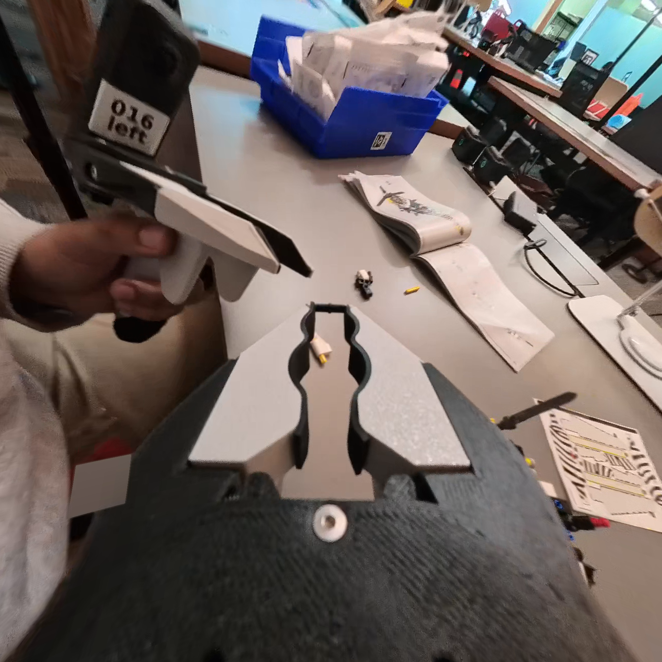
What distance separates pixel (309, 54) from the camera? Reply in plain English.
The camera is 39.8 cm from pixel (309, 54).

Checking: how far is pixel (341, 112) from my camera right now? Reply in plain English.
The camera is 39.4 cm from pixel (341, 112).

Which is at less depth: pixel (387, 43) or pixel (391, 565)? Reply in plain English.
It looks like pixel (391, 565) is nearer.

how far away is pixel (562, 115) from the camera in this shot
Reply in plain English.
Somewhere near 181.5 cm.

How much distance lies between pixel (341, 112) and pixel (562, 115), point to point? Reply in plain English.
Straight line: 233.9 cm.

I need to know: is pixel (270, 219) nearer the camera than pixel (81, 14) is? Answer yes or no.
yes

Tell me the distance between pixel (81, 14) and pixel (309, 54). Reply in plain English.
Approximately 153.3 cm.

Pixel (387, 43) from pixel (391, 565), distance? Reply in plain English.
About 58.0 cm, straight-line.

